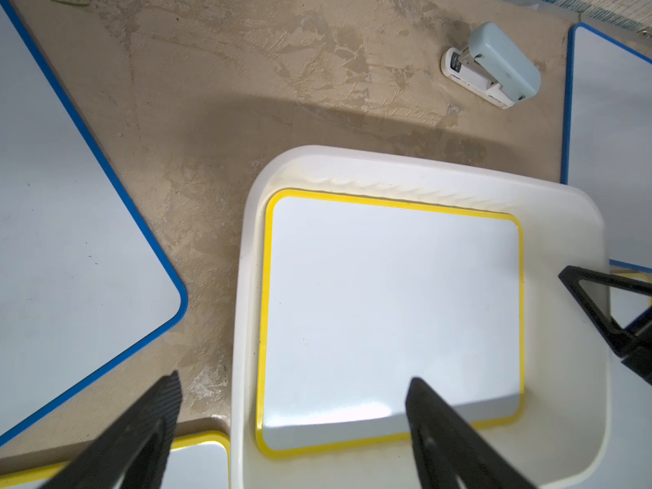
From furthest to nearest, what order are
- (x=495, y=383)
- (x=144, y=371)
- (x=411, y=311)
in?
(x=495, y=383), (x=411, y=311), (x=144, y=371)

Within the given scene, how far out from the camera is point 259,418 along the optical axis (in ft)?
0.76

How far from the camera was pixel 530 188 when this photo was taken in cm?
27.7

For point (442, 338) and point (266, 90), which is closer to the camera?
point (266, 90)

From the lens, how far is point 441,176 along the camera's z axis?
24.3 centimetres

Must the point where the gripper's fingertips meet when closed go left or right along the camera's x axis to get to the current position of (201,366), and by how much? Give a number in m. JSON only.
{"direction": "left", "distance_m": 0.092}

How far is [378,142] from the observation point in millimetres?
284

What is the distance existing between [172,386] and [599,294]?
0.37 m

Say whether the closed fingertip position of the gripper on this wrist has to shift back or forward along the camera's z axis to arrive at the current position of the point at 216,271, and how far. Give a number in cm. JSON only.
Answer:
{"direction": "forward", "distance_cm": 12.8}

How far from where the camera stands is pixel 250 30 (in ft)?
0.78

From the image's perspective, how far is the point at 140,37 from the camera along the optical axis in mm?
204

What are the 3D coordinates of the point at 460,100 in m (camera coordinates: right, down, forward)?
(0.148, -0.152, 0.324)

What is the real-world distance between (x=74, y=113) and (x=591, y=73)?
1.968 feet

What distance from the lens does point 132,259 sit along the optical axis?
199mm

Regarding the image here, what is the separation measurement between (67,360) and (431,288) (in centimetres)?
31.9

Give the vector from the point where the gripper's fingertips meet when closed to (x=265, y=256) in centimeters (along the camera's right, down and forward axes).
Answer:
(-4.2, -3.8, 13.7)

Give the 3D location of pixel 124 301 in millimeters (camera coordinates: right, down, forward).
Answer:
(-157, 42, 197)

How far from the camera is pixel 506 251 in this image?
335 millimetres

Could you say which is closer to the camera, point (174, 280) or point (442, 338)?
point (174, 280)

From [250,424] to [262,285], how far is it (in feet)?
0.36

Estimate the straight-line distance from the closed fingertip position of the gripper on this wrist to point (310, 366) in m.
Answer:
0.16

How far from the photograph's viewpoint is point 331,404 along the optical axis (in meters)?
0.26

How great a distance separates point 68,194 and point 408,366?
32.7 centimetres

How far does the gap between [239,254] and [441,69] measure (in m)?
0.29

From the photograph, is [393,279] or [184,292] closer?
[184,292]

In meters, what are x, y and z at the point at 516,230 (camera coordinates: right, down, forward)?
(0.215, -0.016, 0.341)

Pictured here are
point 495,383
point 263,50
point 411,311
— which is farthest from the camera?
point 495,383
